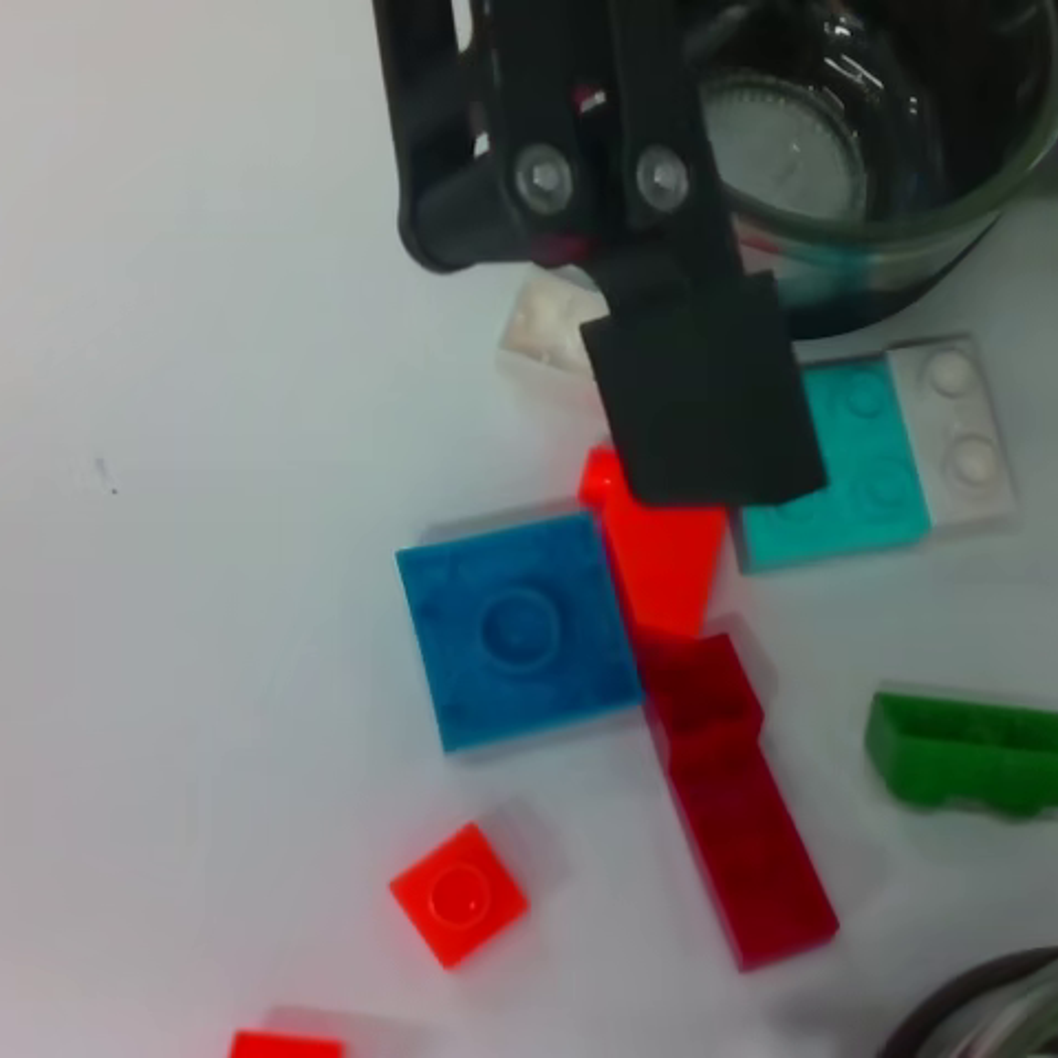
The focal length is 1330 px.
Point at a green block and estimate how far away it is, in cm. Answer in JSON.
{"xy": [1021, 761], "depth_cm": 20.8}
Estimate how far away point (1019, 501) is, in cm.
23.0
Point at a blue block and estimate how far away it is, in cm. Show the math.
Location: (525, 651)
Endpoints: (422, 652), (617, 604)
Size in pixels = sqrt((617 - 422)^2 + (652 - 604)^2) = 201 px
True size: about 3.1 cm
Depth = focal length * true size / size in pixels = 1330 * 3.1 / 201 = 20.5 cm
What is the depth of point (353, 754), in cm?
20.6
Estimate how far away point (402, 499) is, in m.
0.216
